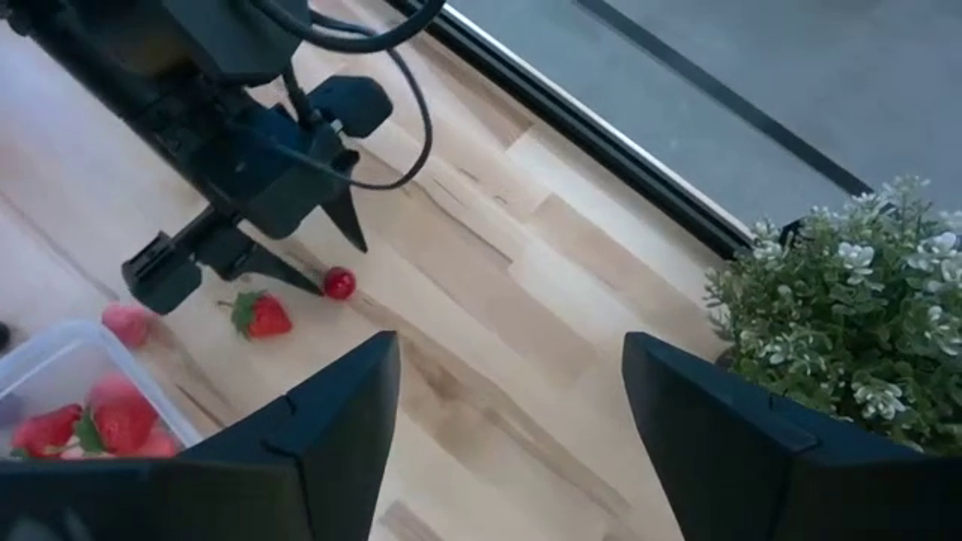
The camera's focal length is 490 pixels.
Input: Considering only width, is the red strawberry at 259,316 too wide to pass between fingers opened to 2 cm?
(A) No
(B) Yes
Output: B
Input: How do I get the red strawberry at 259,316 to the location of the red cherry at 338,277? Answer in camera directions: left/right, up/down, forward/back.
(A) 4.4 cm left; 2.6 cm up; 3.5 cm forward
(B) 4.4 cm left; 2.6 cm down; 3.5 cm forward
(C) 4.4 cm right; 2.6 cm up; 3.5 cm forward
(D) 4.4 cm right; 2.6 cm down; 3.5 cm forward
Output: C
